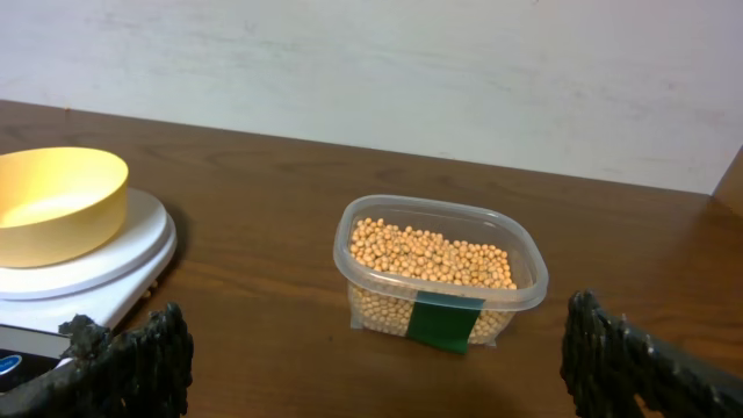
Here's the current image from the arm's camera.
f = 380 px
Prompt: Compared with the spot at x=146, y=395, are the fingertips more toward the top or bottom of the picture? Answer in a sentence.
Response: The fingertips are closer to the top edge than the spot at x=146, y=395.

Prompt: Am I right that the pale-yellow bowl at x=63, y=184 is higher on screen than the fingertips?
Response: Yes.

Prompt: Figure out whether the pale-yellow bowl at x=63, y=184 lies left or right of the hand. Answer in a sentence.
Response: For alignment with the pale-yellow bowl, the direction of travel is left.

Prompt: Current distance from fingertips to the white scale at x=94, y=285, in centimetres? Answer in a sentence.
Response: The distance from the fingertips to the white scale is 26.5 centimetres.

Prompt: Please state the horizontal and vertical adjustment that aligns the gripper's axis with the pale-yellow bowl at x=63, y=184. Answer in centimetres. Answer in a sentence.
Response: The sideways and vertical offset from the gripper's axis to the pale-yellow bowl at x=63, y=184 is 26.5 centimetres to the left and 4.5 centimetres down.

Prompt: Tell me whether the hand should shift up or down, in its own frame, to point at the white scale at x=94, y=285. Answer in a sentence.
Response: In gripper coordinates, the vertical direction toward the white scale at x=94, y=285 is down.

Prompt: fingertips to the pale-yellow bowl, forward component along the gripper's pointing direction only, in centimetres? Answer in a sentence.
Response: Along the tool axis, the pale-yellow bowl sits beyond the tool tip by 22.8 centimetres.

